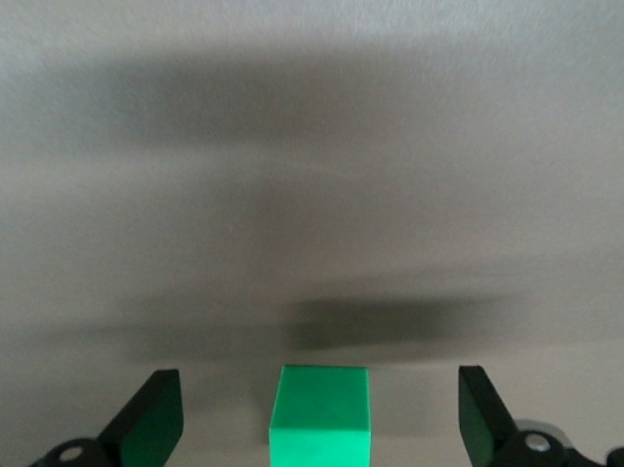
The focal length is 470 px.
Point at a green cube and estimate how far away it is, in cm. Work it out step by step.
Pixel: (320, 422)
Endpoints: (269, 430), (370, 430)
Size in the image = 370 - 269 = 101 px
Real size ~ 3.4 cm
Depth = focal length * real size / size in the image = 470 * 3.4 / 101 = 15.8 cm
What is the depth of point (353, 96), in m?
0.154
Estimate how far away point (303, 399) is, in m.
0.170
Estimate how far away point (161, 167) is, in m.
0.162
